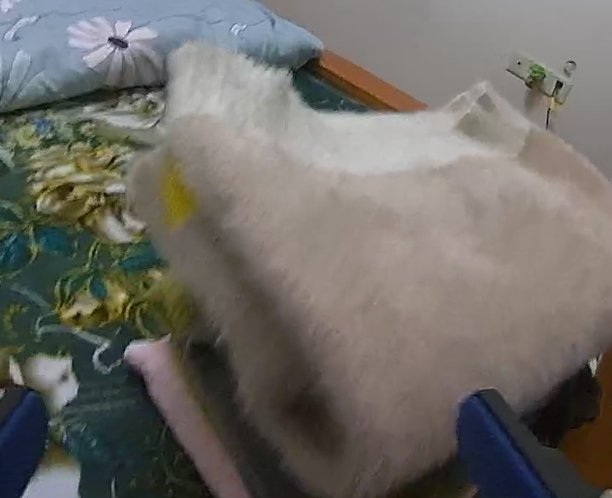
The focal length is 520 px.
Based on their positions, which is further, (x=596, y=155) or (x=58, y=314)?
(x=596, y=155)

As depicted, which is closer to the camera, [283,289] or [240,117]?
[283,289]

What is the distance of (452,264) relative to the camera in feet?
0.66

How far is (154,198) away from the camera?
219 mm

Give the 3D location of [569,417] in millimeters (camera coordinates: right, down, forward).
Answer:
(181, 113, 311)

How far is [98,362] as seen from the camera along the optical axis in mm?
365

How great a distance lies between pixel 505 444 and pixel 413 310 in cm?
7.5

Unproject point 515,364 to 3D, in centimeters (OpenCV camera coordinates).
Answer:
(8.1, 4.4, 18.5)

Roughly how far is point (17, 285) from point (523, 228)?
384 millimetres

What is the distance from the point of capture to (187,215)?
0.654 feet

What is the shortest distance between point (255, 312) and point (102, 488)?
0.694ft

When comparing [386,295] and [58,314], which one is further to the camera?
[58,314]

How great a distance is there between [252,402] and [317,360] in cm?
4.2

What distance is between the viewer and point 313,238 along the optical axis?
0.17 metres

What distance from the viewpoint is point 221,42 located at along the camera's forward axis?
78.0 cm

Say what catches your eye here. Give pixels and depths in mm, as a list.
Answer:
- fuzzy sweater (392, 271): 181 mm

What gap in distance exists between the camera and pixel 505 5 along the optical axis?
1.73 m

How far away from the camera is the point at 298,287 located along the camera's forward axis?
0.516ft
